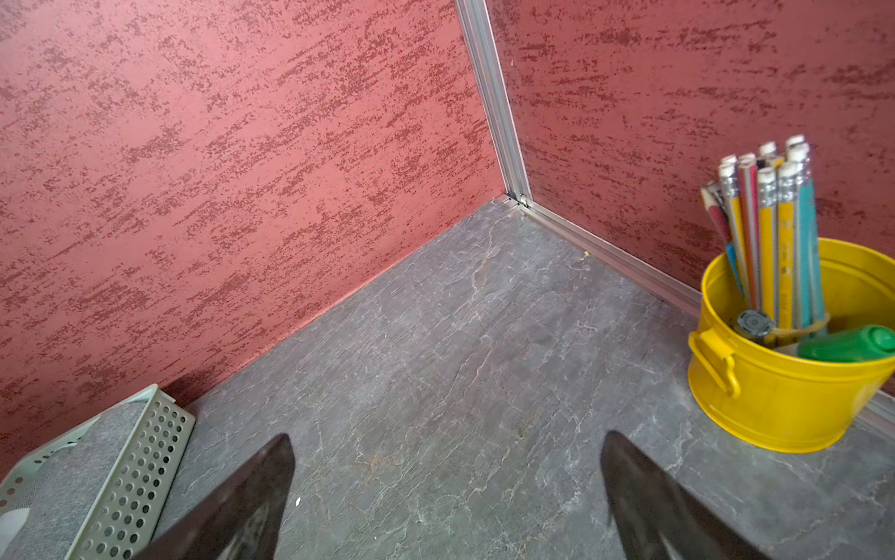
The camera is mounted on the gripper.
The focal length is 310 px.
Operator: Relative to the gripper, how far over to the left or right is the yellow bucket at pixel (774, 388)?
Robot: 7.8 inches right
Operator: How far in the gripper's pointing direction does the yellow bucket at pixel (774, 388) lie beyond the fingertips?
Robot: 3.1 inches
